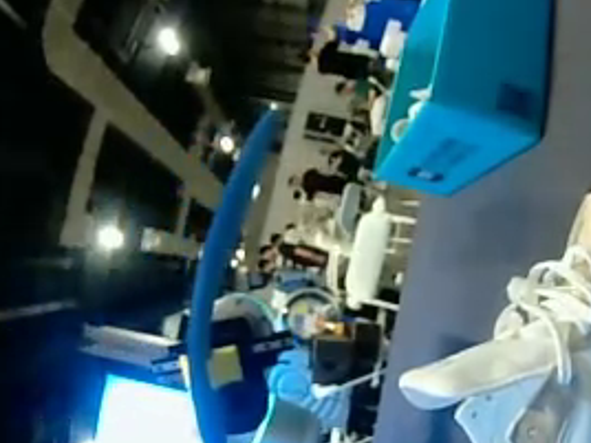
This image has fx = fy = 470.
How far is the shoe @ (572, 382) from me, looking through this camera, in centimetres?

Its depth is about 19.1cm.

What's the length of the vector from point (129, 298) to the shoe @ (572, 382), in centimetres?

Around 765.8cm, point to point.

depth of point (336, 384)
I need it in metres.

Roughly 2.776m.

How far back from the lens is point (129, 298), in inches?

That's 283.7in.

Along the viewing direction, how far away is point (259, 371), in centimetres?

Estimated at 41.0cm.

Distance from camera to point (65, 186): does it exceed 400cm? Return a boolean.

true

